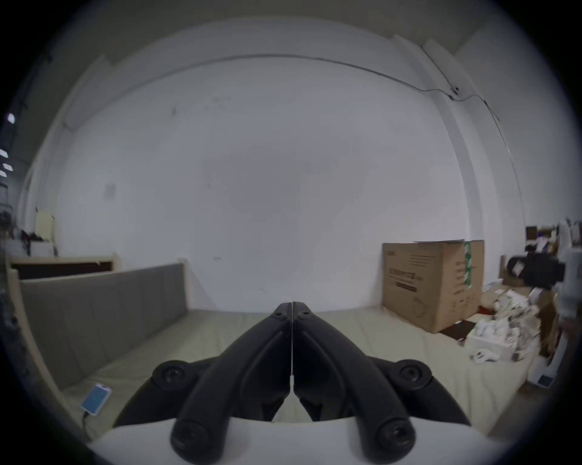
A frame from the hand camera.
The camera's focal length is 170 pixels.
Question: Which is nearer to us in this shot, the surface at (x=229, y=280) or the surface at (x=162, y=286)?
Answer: The surface at (x=162, y=286)

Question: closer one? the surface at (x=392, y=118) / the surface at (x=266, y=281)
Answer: The surface at (x=266, y=281)

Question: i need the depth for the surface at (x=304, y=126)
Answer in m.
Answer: ~1.266 m

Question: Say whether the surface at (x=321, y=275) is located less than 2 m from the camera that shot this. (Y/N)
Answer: Y

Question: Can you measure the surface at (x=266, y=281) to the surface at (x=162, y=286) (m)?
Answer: ~0.681 m

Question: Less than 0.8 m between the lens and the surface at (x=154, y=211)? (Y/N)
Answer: N

